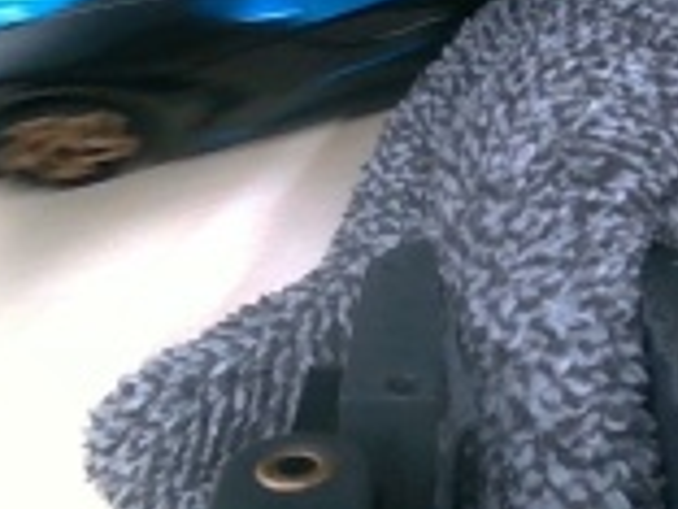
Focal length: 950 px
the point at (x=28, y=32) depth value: 5 in
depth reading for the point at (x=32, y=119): 5 in
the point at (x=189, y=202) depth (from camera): 6 in
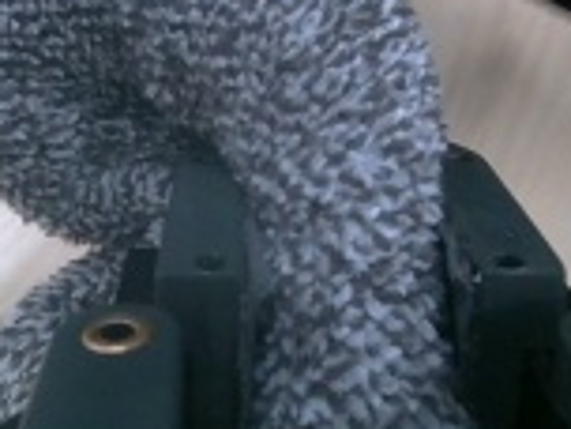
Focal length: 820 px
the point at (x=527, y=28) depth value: 11 in
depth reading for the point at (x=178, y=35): 4 in
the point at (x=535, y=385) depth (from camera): 3 in
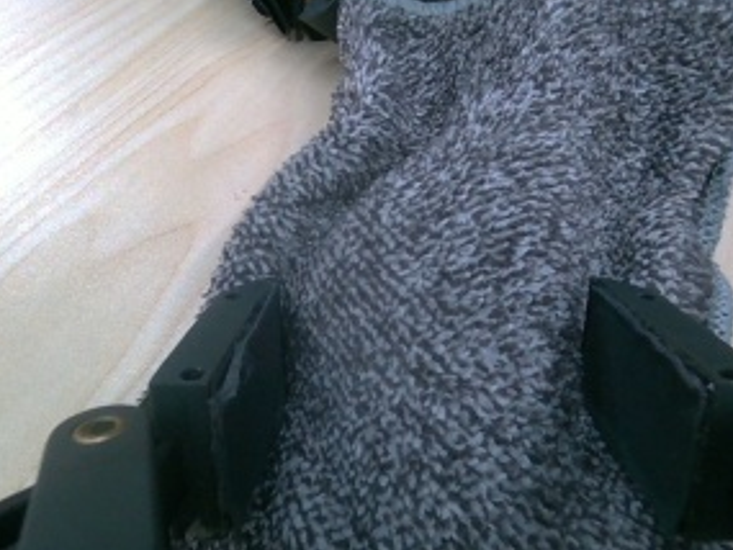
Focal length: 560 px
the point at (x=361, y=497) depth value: 3 in
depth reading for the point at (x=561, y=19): 5 in
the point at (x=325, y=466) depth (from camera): 3 in
